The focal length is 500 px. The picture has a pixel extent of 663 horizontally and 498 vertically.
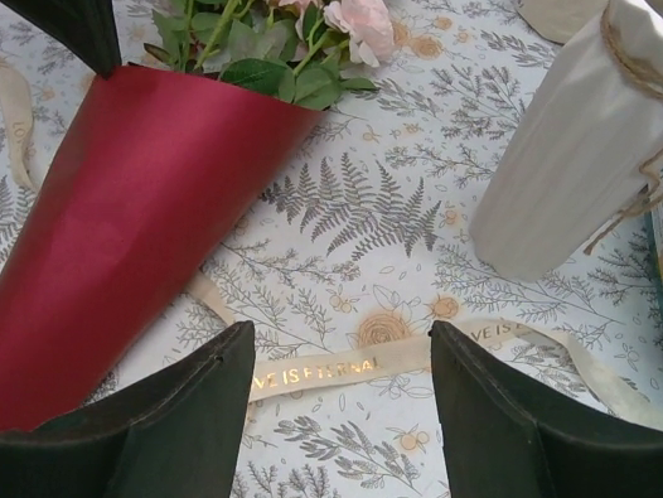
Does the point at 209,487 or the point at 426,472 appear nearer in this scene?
the point at 209,487

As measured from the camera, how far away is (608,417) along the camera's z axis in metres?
0.077

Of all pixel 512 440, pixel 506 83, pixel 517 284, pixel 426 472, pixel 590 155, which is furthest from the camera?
pixel 506 83

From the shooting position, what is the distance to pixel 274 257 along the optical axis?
409mm

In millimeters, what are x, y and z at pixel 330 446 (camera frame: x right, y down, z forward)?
(0, 142, 350)

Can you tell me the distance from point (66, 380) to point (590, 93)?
361mm

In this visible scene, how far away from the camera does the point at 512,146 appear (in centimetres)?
31.2

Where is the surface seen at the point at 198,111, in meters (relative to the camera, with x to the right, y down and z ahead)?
(-0.088, -0.091, 0.333)

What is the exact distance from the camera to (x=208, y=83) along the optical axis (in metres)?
0.333

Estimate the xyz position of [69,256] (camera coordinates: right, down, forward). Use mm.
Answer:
(-170, 5, 324)

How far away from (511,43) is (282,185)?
0.278 m

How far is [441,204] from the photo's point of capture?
16.79 inches

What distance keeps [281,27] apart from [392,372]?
0.315 m

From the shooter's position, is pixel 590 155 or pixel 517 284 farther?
pixel 517 284

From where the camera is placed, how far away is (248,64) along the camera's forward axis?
403mm

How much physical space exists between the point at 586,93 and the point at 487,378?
0.622 feet

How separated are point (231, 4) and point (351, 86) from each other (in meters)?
0.134

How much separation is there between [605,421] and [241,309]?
1.113ft

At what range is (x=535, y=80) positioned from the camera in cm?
48.0

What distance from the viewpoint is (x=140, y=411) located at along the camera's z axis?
8.0 centimetres

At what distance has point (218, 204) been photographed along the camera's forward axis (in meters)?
0.359

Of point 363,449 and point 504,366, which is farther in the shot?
point 363,449

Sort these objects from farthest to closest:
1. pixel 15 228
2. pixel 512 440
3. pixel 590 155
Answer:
pixel 15 228 → pixel 590 155 → pixel 512 440
